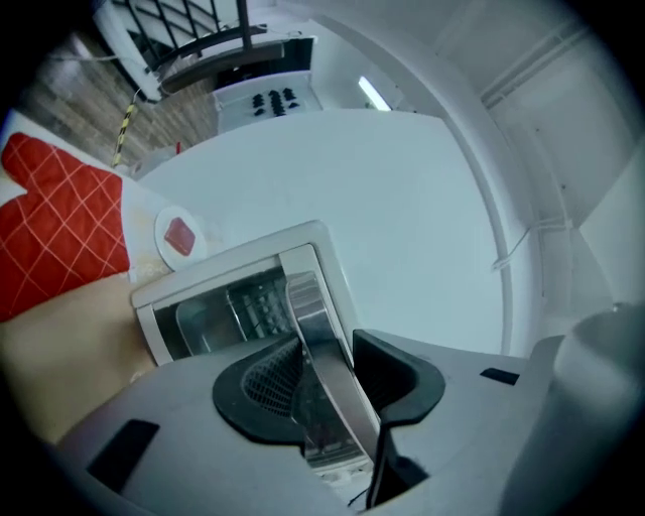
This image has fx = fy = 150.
**How far does the spot at x=370, y=181 lie from the point of view of this shot? No need to be exact. Write numbers in words.**
fifty-two centimetres

**How far does the spot at x=351, y=158 lie from the point of view of this shot? No need to be exact. Write numbers in words.**
fifty-one centimetres

**How far does the spot at x=250, y=258 lie from the point of view of this shot? No need to be exact. Write numbers in words.**
twelve centimetres

**How far does the spot at x=319, y=202 lie from the point of view of this shot? No need to be exact. Write numbers in words.**
forty-nine centimetres

**How far does the spot at x=323, y=368 lie from the point of view of this shot? No need to be exact. Write numbers in words.**
nine centimetres

